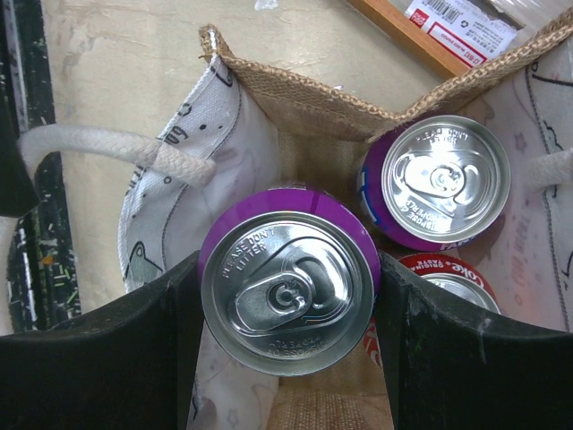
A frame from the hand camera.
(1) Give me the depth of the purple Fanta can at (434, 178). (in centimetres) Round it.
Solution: The purple Fanta can at (434, 178) sits 15 centimetres from the camera.
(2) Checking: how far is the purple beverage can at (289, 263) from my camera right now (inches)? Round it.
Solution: The purple beverage can at (289, 263) appears at a camera distance of 4 inches.
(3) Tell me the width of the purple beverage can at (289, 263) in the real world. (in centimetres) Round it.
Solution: The purple beverage can at (289, 263) is approximately 6 centimetres in width.
